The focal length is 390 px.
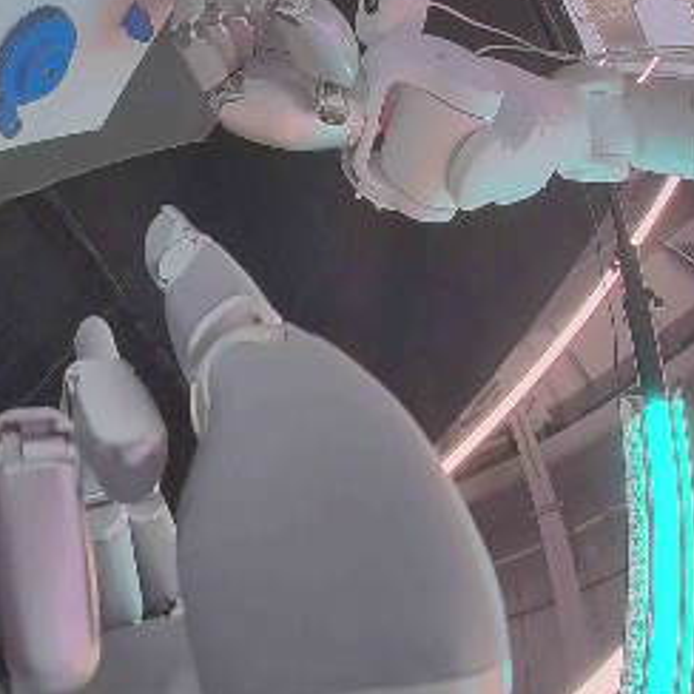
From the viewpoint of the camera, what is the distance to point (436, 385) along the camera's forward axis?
1.341 meters

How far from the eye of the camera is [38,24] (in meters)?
0.150

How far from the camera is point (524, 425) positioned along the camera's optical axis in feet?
9.742

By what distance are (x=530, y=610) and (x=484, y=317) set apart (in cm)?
223.1

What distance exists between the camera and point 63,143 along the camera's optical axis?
0.951 feet

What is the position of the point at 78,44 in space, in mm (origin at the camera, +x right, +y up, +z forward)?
(-183, 195, 208)

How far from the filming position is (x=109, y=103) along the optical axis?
31.3 cm

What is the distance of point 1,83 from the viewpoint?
0.150m

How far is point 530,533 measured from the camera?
107.37 inches

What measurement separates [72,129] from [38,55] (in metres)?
0.149

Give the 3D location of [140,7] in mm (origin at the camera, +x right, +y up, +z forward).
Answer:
(-144, 229, 237)

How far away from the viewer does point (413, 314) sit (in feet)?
4.026

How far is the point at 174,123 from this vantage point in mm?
527

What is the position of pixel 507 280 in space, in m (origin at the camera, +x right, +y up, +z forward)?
(0.562, 0.184, 1.321)

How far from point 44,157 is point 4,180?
0.162 ft

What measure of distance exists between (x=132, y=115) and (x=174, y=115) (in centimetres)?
13.1
